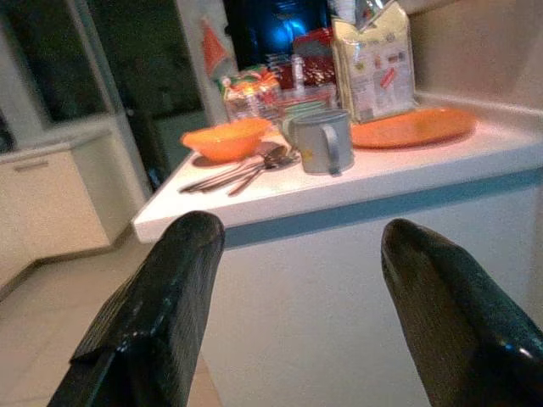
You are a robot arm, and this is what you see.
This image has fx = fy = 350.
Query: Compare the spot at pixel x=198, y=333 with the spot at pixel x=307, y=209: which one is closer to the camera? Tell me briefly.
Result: The spot at pixel x=198, y=333 is closest.
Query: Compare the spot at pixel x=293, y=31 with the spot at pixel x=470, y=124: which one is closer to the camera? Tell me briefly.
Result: The spot at pixel x=470, y=124 is closest.
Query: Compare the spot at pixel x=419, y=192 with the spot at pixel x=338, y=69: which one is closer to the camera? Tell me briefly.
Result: The spot at pixel x=419, y=192 is closest.
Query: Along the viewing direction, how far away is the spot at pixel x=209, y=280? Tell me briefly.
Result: I'd estimate 89 millimetres.
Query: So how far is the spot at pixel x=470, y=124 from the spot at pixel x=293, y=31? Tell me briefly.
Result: Straight line: 548 millimetres.
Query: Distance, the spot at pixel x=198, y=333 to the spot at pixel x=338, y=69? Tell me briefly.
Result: Close to 772 millimetres.
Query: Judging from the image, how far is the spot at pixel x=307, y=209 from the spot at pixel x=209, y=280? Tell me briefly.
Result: About 376 millimetres apart.
